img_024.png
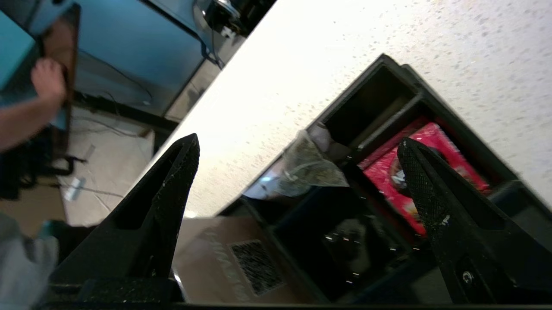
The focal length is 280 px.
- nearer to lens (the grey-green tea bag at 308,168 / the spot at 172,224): the spot at 172,224
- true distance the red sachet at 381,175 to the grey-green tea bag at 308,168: 6.7 cm
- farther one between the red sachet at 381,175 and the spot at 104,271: the red sachet at 381,175
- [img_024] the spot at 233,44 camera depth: 143.6 cm
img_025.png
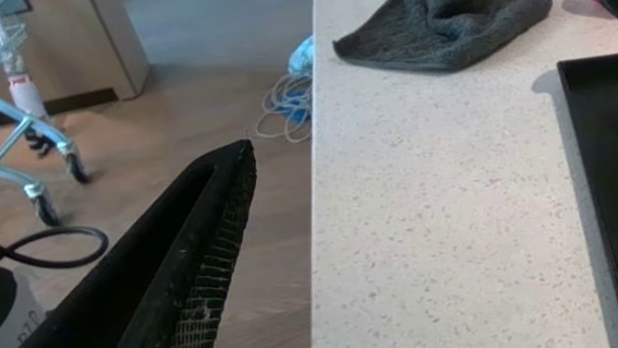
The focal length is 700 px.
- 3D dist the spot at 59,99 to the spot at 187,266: 273.4 cm
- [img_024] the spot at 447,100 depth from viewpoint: 27.0 cm
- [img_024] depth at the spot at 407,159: 11.9 cm
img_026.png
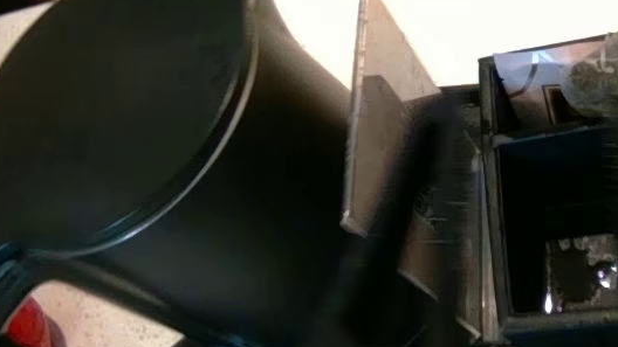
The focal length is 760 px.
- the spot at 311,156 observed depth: 29.9 cm
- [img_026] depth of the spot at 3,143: 31.6 cm
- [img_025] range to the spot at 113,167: 232.9 cm
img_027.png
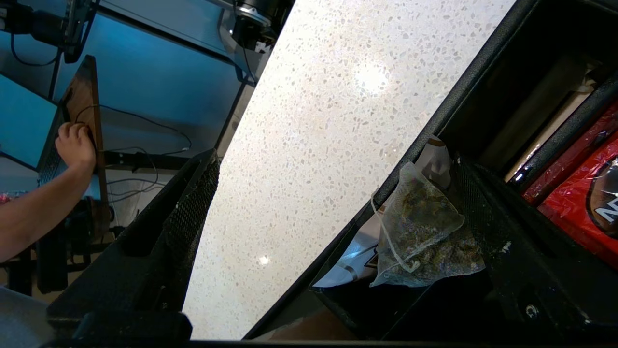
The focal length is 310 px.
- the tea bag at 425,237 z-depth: 12.2 cm
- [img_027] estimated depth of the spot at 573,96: 14.0 cm
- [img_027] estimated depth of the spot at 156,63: 143.4 cm
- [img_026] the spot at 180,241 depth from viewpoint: 28.8 cm
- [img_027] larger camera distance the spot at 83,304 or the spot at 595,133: the spot at 595,133
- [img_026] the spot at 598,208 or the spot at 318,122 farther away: the spot at 598,208
